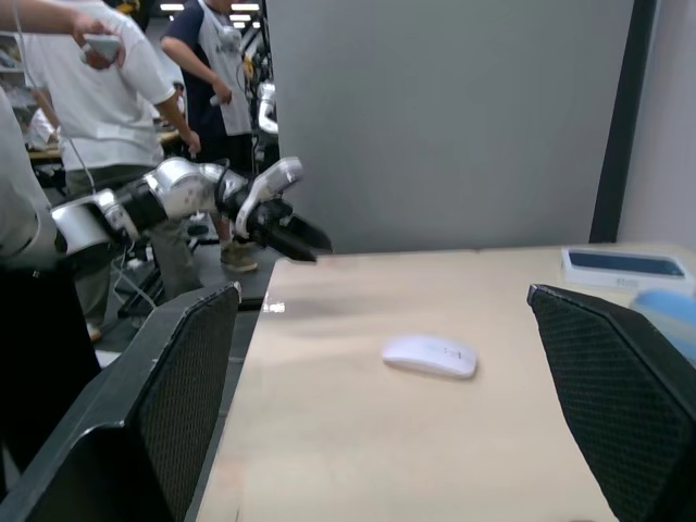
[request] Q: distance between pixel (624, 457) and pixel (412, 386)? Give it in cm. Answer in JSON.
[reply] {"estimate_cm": 40.3}
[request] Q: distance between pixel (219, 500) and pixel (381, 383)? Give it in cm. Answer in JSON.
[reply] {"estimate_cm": 19.7}
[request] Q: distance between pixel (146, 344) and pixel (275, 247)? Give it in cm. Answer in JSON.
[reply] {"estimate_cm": 46.2}
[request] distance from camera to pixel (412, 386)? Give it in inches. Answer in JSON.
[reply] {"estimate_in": 18.1}
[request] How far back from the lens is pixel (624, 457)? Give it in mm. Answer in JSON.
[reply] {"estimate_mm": 70}
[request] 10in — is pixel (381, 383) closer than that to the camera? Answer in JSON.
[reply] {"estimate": false}
